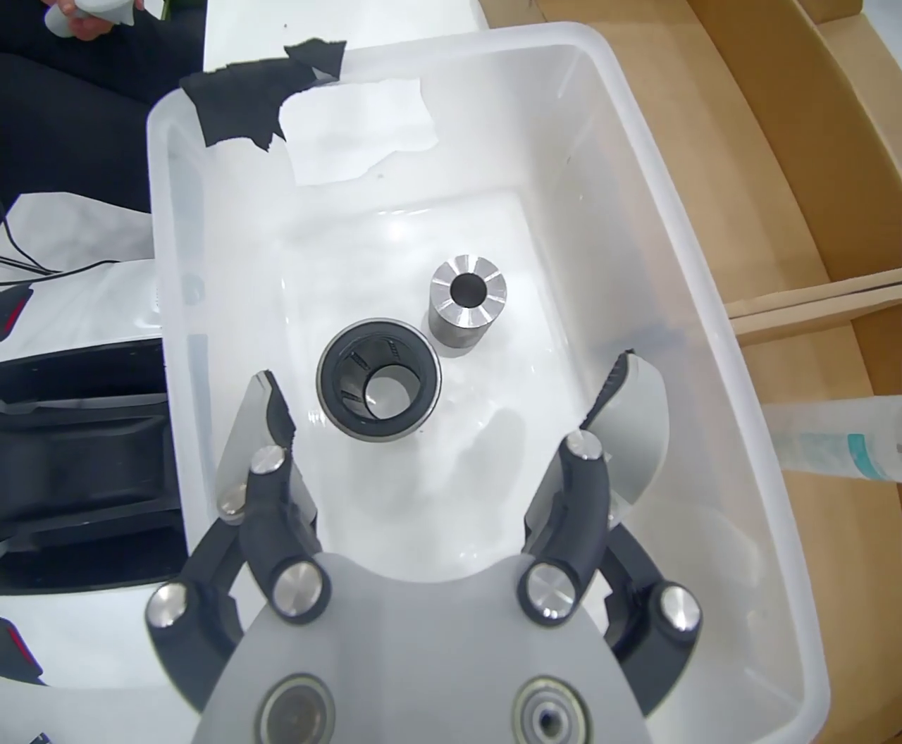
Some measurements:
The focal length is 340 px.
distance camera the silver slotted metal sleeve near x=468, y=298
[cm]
16.6

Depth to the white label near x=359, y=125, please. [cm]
15.7

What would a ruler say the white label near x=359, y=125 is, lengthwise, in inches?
2.7

